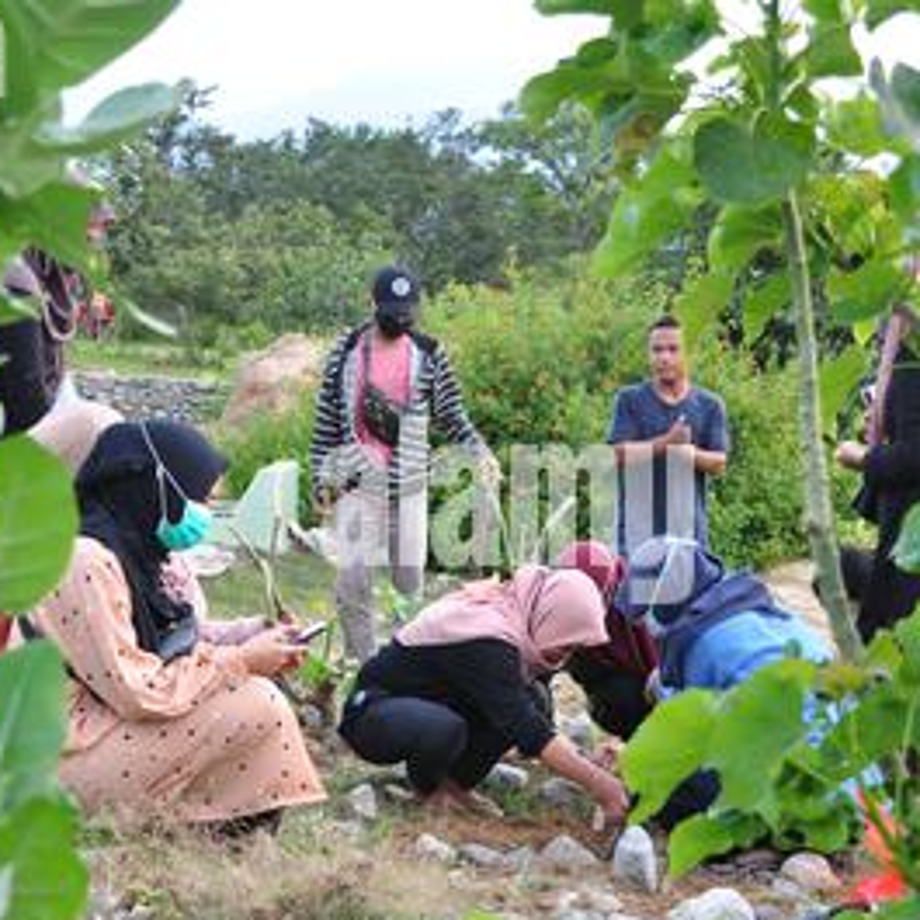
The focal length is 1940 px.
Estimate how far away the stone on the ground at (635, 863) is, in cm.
456.2
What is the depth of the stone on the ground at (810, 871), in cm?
466.0
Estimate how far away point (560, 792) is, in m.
5.471
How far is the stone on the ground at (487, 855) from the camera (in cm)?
472.7
